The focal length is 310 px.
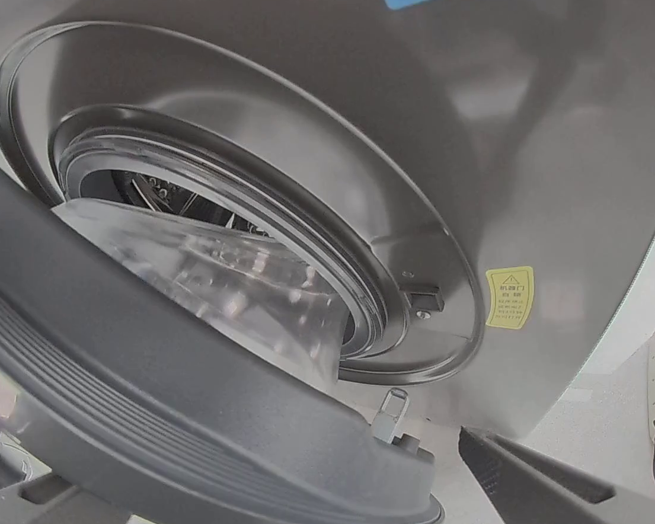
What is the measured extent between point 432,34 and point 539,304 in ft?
0.36

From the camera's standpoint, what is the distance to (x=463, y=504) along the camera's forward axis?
40.3cm

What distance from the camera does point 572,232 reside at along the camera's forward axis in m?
0.08

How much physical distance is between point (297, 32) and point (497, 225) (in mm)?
78

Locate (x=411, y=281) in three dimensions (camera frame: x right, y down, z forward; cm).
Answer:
(4.2, 1.0, 15.3)

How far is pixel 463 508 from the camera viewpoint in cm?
39.9

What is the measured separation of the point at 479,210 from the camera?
90 millimetres

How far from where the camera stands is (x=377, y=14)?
53 mm

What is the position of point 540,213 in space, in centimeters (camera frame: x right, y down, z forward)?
(6.1, -1.4, 7.8)

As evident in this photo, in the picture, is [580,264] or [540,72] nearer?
[540,72]

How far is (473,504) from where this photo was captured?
397mm

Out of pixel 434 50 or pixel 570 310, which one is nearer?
pixel 434 50

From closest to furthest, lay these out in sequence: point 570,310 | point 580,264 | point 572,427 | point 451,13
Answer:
1. point 451,13
2. point 580,264
3. point 570,310
4. point 572,427

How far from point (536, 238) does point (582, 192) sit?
0.91 inches

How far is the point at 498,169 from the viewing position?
0.07 meters

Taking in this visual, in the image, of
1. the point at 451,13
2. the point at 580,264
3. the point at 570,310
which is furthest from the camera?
the point at 570,310

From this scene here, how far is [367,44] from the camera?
0.06 metres

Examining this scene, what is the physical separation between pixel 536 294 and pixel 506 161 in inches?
2.62

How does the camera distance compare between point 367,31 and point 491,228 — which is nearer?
point 367,31

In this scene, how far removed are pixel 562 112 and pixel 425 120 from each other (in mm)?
32

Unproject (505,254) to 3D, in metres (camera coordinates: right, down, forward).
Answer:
(0.062, -0.003, 0.100)

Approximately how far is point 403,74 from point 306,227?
97 mm

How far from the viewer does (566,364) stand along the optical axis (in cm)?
14.4
